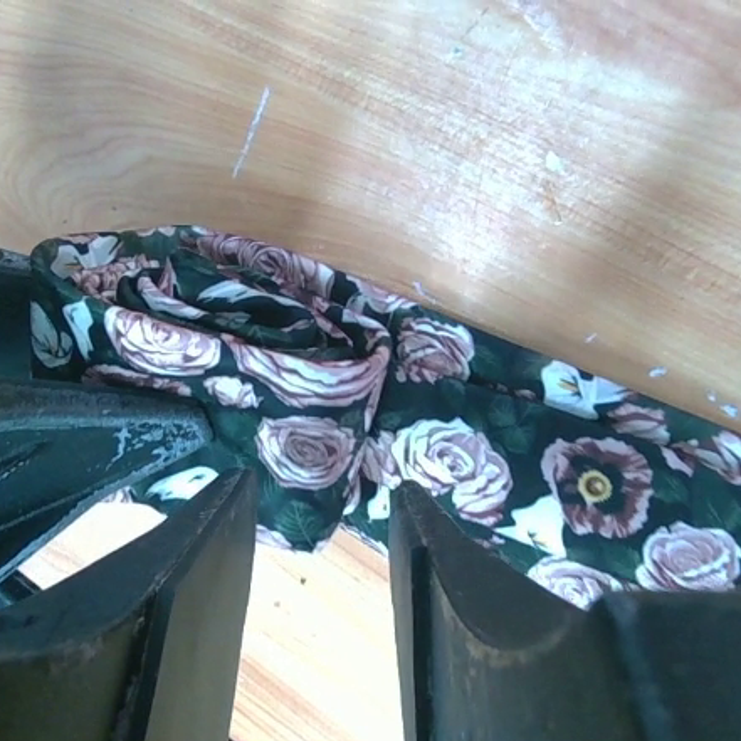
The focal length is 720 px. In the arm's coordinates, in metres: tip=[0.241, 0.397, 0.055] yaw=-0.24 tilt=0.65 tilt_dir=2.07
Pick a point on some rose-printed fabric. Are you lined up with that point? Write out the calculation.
Rose-printed fabric: pixel (362, 395)
Going straight down, the gripper lands at: (339, 466)
Offset right in the image ≈ 0.003 m
Offset up in the image ≈ 0.016 m
Image right, in the arm's axes = (cos(yaw), sin(yaw)) = (cos(-0.24), sin(-0.24)) = (0.971, -0.238)
Image up, in the arm's axes = (-sin(yaw), cos(yaw)) = (0.238, 0.971)
Move = offset right × image right + offset up × image up = 0.003 × (0.971, -0.238) + 0.016 × (0.238, 0.971) = (0.007, 0.015) m
Target = tip + move = (0.241, 0.397) + (0.007, 0.015) = (0.248, 0.412) m
Length of the move = √(0.007² + 0.015²) = 0.017 m
Lined up (within 0.02 m)? 0.017 < 0.02, so yes
